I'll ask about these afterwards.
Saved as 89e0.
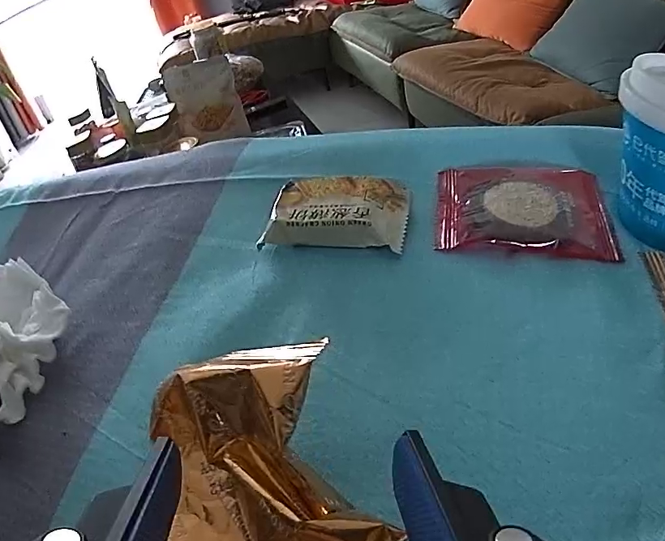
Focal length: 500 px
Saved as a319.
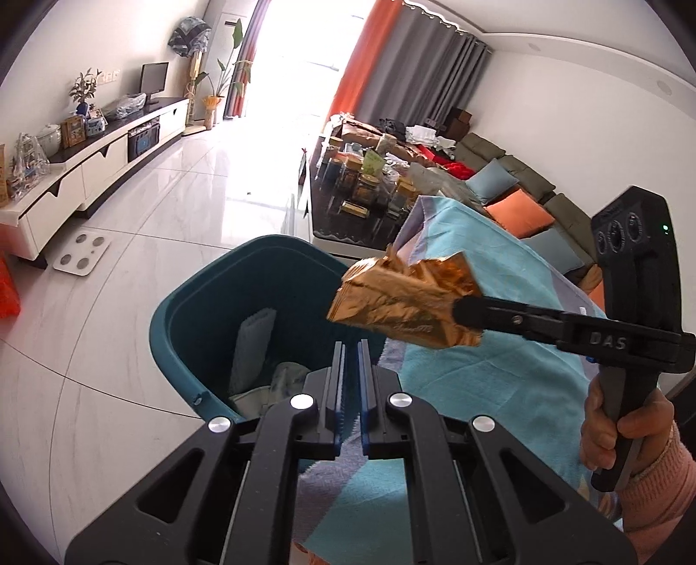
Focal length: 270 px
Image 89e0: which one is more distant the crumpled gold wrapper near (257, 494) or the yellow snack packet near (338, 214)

the yellow snack packet

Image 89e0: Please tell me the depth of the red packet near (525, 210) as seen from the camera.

21.5 centimetres

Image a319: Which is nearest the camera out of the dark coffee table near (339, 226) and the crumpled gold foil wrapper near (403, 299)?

the crumpled gold foil wrapper

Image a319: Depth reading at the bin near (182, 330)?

18.5 centimetres

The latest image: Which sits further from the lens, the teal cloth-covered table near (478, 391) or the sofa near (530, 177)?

the sofa

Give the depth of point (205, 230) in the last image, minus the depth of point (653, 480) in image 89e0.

107.5 centimetres

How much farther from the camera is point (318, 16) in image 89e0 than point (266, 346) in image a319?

175.9 centimetres

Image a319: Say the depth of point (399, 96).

283.5 centimetres

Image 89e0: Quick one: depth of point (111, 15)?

303.0 centimetres

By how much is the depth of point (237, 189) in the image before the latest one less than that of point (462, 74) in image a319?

231.2 centimetres

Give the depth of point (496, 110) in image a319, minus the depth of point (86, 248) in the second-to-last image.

214.5 centimetres

